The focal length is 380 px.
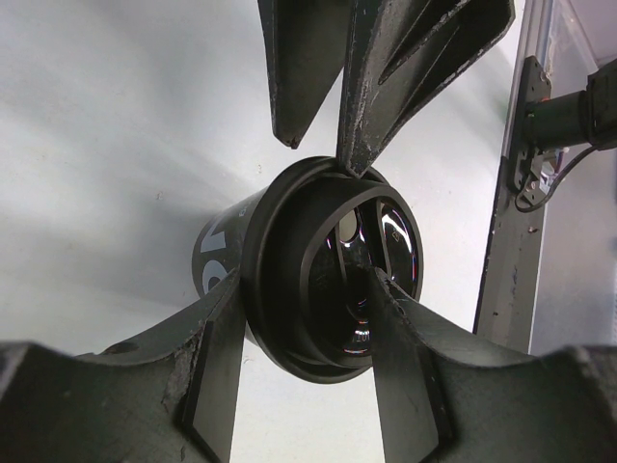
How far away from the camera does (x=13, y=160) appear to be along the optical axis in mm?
167

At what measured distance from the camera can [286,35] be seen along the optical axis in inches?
5.84

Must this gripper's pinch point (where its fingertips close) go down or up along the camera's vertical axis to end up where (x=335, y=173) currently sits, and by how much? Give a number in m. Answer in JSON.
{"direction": "up", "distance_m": 0.042}

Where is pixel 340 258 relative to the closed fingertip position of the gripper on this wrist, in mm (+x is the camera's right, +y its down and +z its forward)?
(12, -9, -14)

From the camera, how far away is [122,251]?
192 millimetres

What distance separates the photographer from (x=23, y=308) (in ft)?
0.55

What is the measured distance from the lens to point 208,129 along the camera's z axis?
22.3 cm

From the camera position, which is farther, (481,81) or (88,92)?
(481,81)

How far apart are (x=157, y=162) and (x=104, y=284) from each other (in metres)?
0.07

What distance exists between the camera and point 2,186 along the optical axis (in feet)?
0.54

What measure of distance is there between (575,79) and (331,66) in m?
0.63

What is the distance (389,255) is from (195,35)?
0.17 m

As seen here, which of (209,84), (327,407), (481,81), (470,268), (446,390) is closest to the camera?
(446,390)

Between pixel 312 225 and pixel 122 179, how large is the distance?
121 mm

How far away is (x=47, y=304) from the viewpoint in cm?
17.2

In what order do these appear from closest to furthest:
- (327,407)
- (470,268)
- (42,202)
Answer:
(42,202)
(327,407)
(470,268)

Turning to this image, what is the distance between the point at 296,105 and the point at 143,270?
0.381 ft

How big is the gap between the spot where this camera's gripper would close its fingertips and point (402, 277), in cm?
4.0

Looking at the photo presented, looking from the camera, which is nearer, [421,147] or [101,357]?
[101,357]

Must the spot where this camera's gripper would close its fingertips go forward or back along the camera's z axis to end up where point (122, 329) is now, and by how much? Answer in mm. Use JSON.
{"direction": "forward", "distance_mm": 41}

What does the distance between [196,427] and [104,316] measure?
13.4cm

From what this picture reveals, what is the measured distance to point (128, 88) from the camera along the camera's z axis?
19.7 cm

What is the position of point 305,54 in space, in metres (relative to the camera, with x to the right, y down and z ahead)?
(-0.003, -0.076, 0.158)

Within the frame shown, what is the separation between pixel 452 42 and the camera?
138 millimetres

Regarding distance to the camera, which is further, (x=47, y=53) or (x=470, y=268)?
(x=470, y=268)

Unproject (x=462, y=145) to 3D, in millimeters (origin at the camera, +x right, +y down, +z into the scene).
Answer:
(157, -93, 392)

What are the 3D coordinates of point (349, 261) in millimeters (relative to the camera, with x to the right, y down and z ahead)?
(14, 10, 142)
